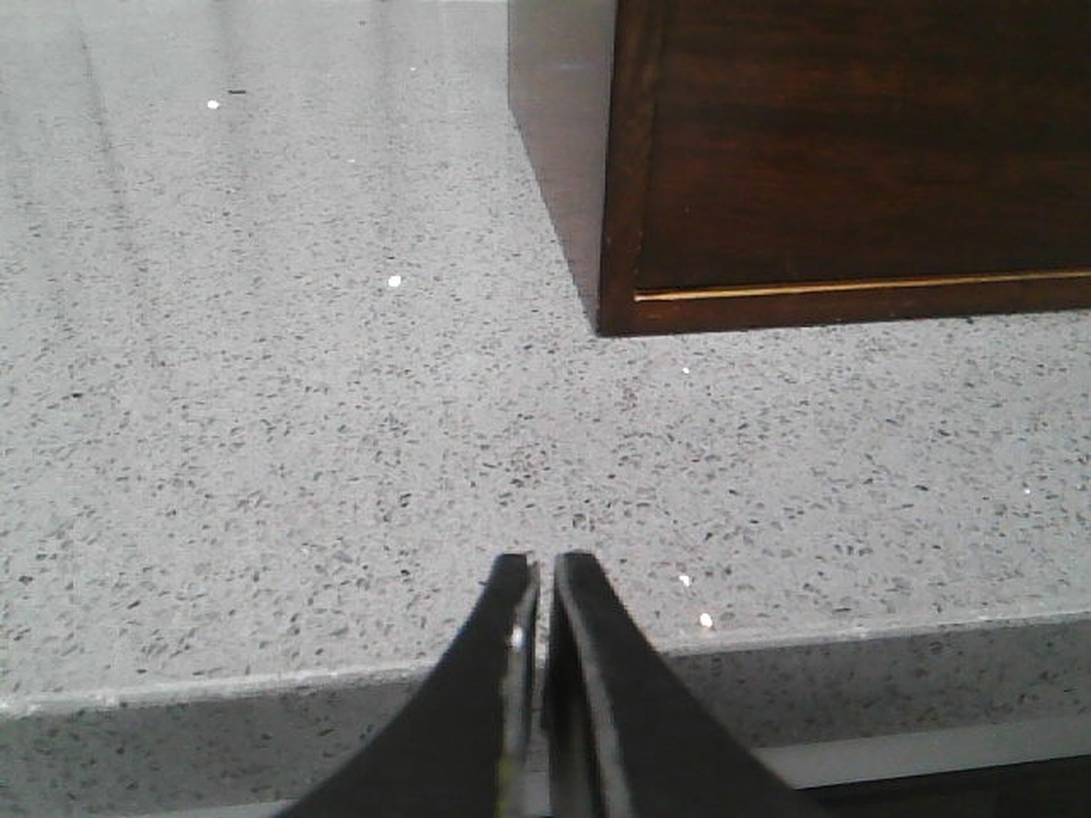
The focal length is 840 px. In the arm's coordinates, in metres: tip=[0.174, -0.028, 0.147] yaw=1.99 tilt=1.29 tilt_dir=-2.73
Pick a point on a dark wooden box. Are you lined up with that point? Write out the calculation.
Dark wooden box: at (854, 152)
Where the gripper would land if lowered vertically: (534, 776)
Gap right in the image: about 0.087 m
Gap up in the image: about 0.154 m
Image right, in the arm's axes = (cos(yaw), sin(yaw)) = (cos(1.99), sin(1.99)) = (-0.407, 0.913)
Image up, in the arm's axes = (-sin(yaw), cos(yaw)) = (-0.913, -0.407)
Move = gap right * image right + gap up * image up = 0.087 * (-0.407, 0.913) + 0.154 * (-0.913, -0.407) = (-0.176, 0.017) m
Goal = tip + move = (0.174, -0.028) + (-0.176, 0.017) = (-0.002, -0.011) m
Length of the move = sqrt((-0.176)^2 + 0.017^2) = 0.177 m
Lined up (within 0.02 m)? 0.177 >= 0.02, so no
